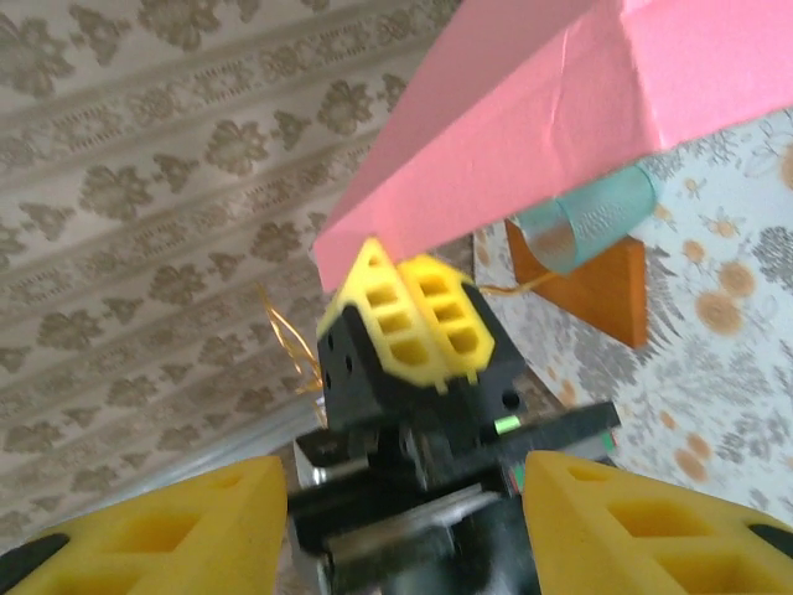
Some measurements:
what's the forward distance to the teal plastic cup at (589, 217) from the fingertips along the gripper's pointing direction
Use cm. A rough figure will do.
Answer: 30
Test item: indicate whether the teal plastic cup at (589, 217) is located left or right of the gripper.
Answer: right
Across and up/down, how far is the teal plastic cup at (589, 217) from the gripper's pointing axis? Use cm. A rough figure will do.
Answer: right: 15, then down: 3
